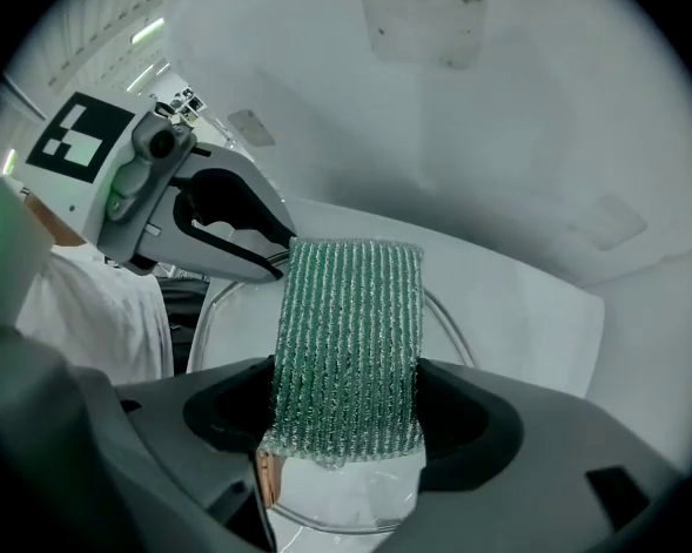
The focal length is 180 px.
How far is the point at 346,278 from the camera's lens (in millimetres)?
92

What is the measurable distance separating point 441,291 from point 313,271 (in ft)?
0.31

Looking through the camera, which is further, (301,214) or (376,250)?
(301,214)

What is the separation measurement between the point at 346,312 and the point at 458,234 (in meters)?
0.18

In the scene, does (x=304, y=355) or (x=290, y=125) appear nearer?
(x=304, y=355)

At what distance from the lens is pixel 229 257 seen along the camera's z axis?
0.341ft

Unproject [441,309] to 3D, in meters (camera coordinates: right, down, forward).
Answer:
(0.065, 0.023, 0.112)

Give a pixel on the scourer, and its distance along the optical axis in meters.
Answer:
(347, 324), 0.082 meters

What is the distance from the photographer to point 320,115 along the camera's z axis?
0.12 meters

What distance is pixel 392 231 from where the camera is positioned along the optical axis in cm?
14.3

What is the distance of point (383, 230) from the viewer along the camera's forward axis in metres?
0.14

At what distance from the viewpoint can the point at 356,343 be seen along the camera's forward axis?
7.8cm

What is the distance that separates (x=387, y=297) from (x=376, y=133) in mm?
132

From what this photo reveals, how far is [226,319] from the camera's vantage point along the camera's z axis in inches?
6.69

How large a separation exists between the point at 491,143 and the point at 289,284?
0.16 metres

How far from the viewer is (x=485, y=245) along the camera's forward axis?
179 mm

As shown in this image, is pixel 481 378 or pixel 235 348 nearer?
pixel 481 378

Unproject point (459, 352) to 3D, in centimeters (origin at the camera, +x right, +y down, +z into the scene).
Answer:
(7.9, 5.3, 10.6)
